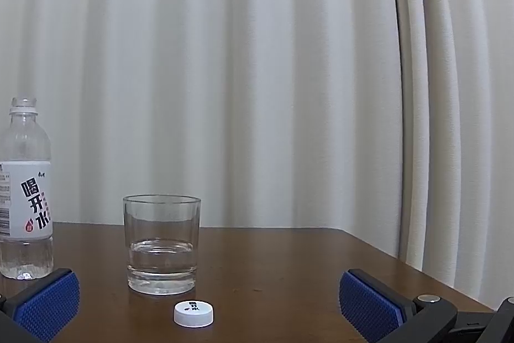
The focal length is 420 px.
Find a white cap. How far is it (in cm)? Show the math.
Position in the image: (194, 313)
Edges: (173, 314), (213, 314)
Size in pixels = 213 - 173 = 40 px
Actual size ≈ 2.9 cm
Distance from the camera = focal length × actual size / size in pixels = 420 × 2.9 / 40 = 30.4 cm
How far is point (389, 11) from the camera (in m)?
0.708
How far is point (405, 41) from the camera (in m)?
0.699
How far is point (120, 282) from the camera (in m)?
0.390
